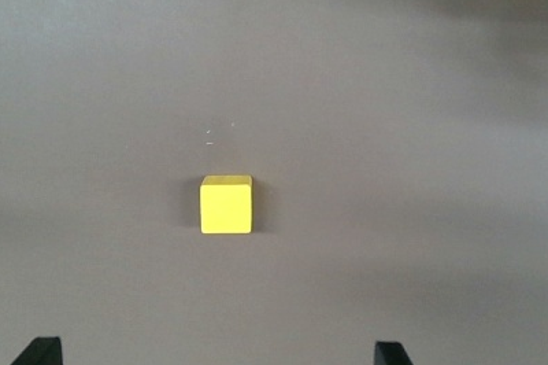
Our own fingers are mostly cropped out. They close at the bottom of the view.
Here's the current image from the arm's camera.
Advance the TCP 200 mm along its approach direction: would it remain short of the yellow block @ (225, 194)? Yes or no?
yes

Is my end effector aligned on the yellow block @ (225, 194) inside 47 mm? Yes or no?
yes

